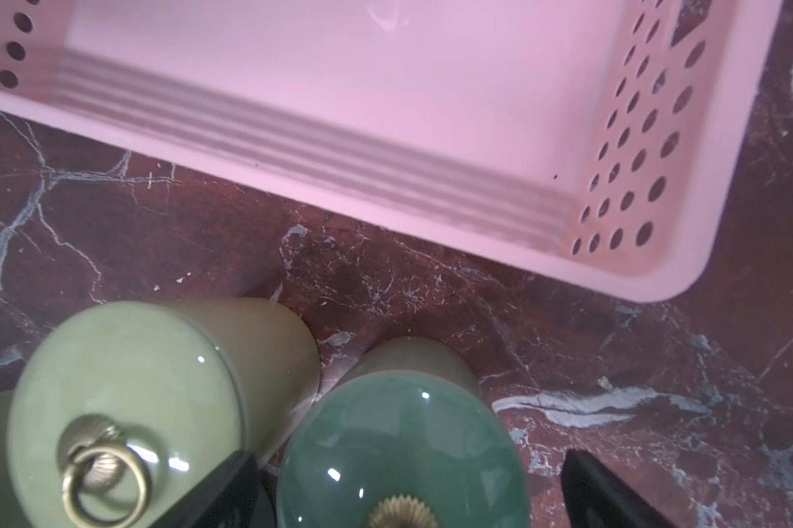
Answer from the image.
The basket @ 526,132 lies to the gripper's right.
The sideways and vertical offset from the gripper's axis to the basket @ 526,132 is 6.4 centimetres right and 7.7 centimetres up.
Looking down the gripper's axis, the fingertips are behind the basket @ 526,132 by 13.3 centimetres.
